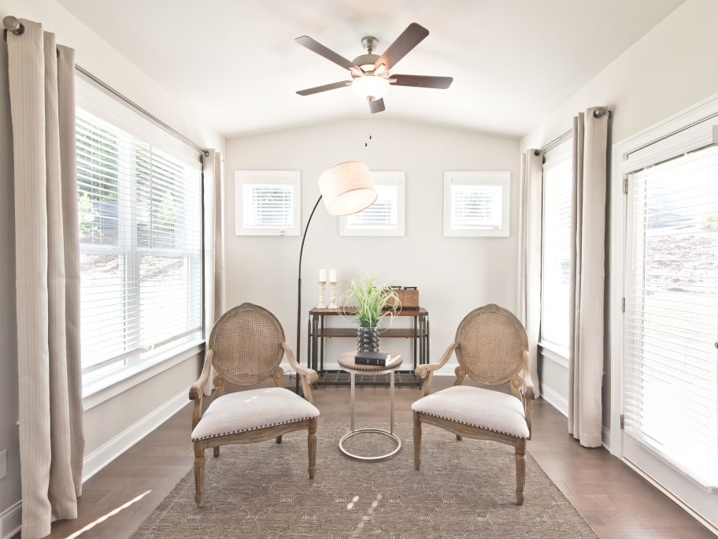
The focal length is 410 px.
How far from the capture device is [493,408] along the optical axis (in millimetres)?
2274

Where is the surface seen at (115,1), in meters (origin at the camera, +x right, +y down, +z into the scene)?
(-1.31, -1.44, 2.26)

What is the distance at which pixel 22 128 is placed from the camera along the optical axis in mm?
1907

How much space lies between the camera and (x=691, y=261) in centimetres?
205

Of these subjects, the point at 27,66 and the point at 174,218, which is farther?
the point at 174,218

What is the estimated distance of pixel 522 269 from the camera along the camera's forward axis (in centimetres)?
409

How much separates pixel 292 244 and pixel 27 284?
112 inches

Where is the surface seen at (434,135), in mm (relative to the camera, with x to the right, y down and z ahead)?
(854, -1491, 4561)

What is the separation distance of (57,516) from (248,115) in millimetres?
3377

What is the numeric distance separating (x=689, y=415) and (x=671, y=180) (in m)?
1.25

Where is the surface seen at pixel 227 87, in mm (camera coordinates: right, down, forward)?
(-1065, -1480, 3368)

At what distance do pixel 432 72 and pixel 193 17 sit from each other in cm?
175

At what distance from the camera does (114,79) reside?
2.72 m

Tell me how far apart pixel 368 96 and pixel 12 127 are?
6.01 ft

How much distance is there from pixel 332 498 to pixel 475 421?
879 millimetres

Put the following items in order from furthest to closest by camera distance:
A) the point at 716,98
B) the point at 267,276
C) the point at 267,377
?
1. the point at 267,276
2. the point at 267,377
3. the point at 716,98

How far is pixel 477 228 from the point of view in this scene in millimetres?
4519

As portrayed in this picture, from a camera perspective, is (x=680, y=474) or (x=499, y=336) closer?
(x=680, y=474)

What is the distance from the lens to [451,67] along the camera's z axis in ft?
10.2

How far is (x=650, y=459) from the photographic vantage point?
236 cm

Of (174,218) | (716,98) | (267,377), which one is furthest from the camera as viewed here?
(174,218)

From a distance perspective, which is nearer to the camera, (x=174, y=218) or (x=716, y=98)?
(x=716, y=98)

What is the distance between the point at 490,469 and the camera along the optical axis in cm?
252
